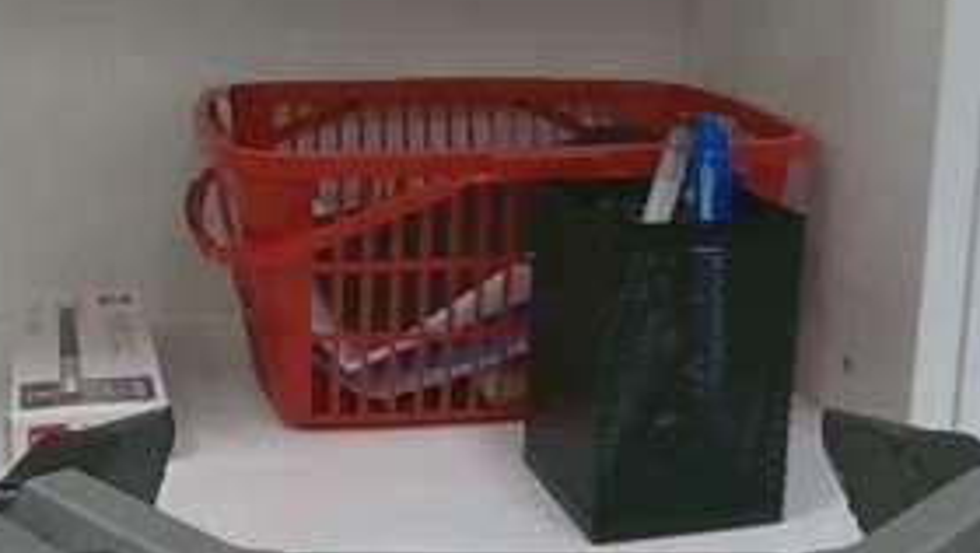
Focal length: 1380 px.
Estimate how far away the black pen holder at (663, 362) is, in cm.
47.4
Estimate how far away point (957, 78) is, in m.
0.49
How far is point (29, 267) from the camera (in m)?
0.66
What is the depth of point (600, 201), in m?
0.51
